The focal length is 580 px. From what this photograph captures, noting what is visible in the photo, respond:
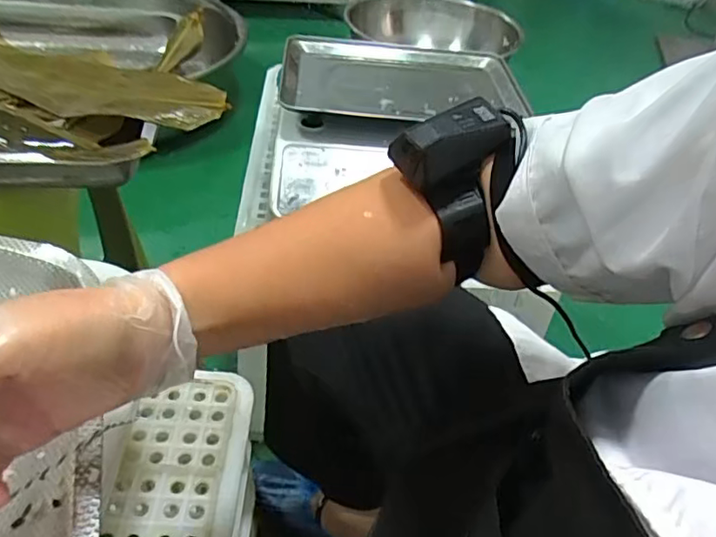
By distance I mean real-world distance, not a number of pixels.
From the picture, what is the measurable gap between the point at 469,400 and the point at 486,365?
0.04 meters

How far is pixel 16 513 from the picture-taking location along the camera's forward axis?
291mm

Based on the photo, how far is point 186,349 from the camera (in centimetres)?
26.4

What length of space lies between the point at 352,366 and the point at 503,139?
253 millimetres

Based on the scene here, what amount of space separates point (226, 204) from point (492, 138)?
107.5 cm

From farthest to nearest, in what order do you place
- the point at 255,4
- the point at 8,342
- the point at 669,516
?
the point at 255,4 → the point at 8,342 → the point at 669,516

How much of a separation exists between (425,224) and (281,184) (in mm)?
400

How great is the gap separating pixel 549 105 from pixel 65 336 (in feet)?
8.04

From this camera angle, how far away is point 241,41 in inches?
59.94

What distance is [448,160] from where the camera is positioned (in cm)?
30.8

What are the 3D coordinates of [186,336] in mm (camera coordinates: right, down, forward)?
(-78, 31, 263)

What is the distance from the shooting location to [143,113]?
0.55 m

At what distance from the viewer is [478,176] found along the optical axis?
329mm

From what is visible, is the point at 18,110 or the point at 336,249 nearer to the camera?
the point at 336,249

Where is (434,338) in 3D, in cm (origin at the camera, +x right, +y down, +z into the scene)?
(6.4, 5.8, 47.9)

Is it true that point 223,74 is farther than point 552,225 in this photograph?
Yes

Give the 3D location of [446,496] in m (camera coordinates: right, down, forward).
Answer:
(0.066, 0.170, 0.432)

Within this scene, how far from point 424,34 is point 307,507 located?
0.88 m

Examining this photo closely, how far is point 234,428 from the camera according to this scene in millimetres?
532

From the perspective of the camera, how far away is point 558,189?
281mm

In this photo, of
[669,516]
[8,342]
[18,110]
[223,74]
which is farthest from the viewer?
[223,74]

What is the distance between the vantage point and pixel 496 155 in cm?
32.8

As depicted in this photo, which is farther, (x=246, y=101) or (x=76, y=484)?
(x=246, y=101)
